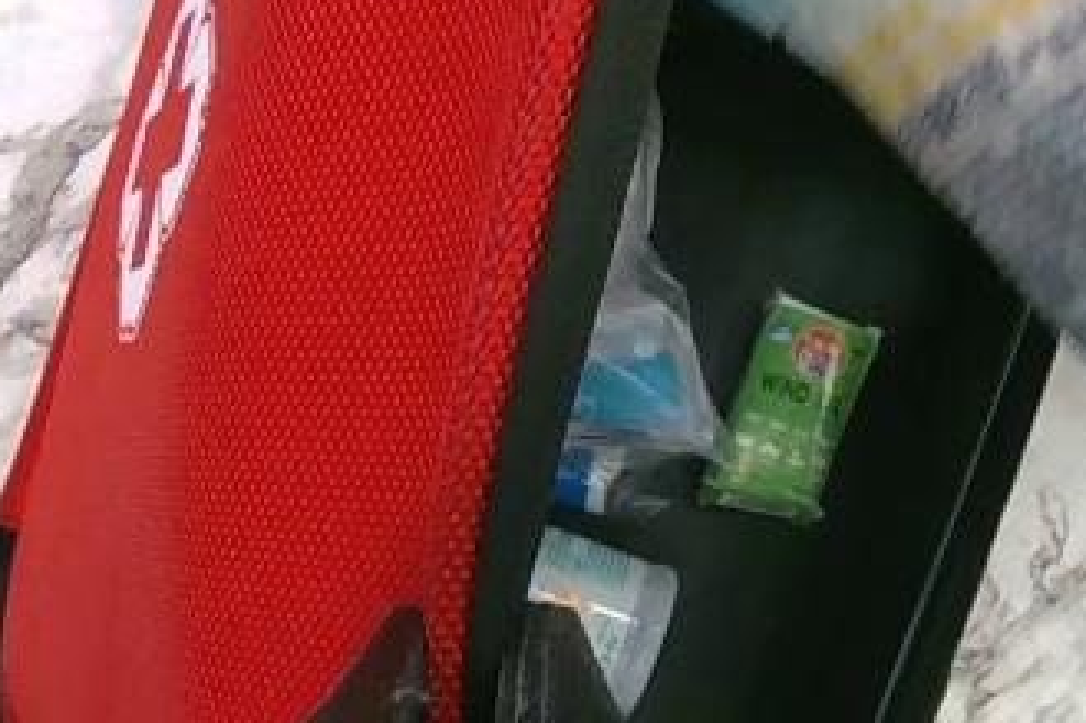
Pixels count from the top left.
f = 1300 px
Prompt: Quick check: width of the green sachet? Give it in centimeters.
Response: The green sachet measures 3.2 cm across.

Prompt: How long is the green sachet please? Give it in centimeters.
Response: The overall length of the green sachet works out to 6.0 cm.

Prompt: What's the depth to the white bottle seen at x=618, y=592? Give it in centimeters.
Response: In camera coordinates, the white bottle seen at x=618, y=592 has a depth of 34.8 cm.

